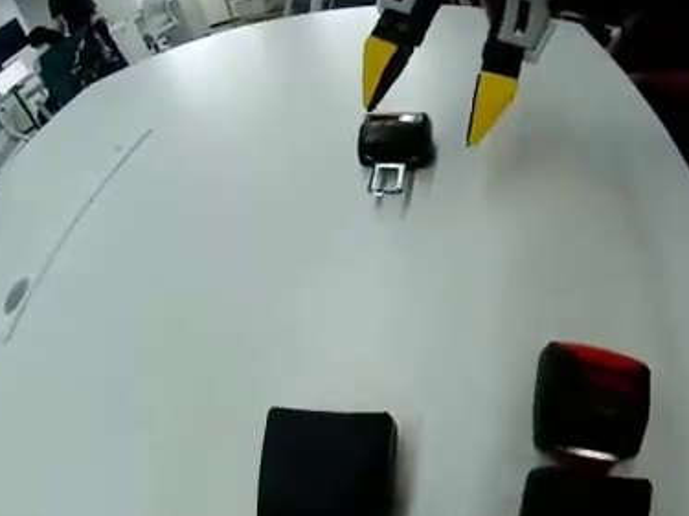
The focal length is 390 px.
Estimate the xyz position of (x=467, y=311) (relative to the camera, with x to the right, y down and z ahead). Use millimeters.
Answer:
(63, 26, 190)

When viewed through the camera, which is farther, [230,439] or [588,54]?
[588,54]

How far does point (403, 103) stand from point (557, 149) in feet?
0.456

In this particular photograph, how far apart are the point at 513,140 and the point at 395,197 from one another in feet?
0.378

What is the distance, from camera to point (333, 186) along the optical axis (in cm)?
26.9

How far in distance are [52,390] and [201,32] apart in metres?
4.253

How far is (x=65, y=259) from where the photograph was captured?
0.972 feet

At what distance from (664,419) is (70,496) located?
1.100 ft

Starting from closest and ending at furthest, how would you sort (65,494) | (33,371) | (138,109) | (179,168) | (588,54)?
(65,494) < (33,371) < (179,168) < (588,54) < (138,109)

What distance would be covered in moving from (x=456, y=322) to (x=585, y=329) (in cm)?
7.0

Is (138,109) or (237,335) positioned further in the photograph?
(138,109)

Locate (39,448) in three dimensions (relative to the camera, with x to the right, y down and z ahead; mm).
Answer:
(-210, 115, 180)

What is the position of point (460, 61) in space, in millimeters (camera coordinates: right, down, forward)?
(126, -228, 387)

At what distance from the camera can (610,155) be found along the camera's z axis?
25.7cm

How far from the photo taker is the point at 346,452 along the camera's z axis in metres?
0.127

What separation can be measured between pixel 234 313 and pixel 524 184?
0.205 meters

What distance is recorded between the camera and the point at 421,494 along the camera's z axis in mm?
138

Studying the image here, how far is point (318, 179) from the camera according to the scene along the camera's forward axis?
27.8cm

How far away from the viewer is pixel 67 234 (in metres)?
0.325

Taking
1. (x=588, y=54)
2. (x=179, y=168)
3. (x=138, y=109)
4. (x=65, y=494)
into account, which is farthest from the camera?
(x=138, y=109)

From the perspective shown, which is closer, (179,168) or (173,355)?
(173,355)

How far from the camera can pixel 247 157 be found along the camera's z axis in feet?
1.044

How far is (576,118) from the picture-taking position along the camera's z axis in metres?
0.293
